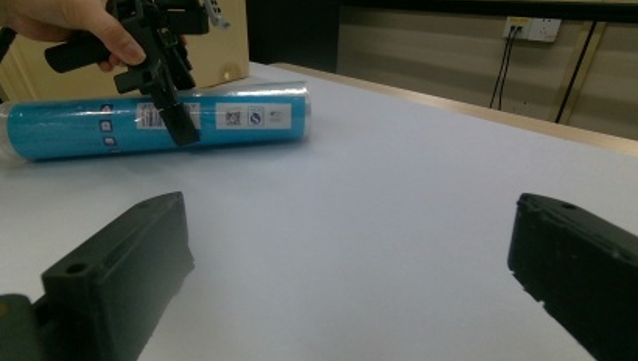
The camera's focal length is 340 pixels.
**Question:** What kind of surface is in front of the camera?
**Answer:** It is a smooth, plain white tabletop with a light wood-coloured edge.

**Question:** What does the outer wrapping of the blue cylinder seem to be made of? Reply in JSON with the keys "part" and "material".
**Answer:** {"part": "outer wrapping", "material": "clear plastic"}

**Question:** How much farther into the scene does point [229, 199] lie than point [394, 313]?
**Answer:** 9.5 centimeters

**Question:** Is the gap between the camera and the tube at [73, 129] smaller than 80 centimeters?
**Answer:** Yes

**Question:** In this picture, how far from the camera is point [63, 81]?
**Answer:** 38.7 centimeters

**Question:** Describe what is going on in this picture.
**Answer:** A hand at the upper left holds a black gripper-like device against a blue, plastic-wrapped cylinder lying on a white table. Two dark gripper fingers stick into view from the lower left and right. Behind the table there is a beige wall with a power outlet and dark cables hanging from it.

**Question:** Does the gap between the lens and point [556, 128] exceed 100 centimeters?
**Answer:** No

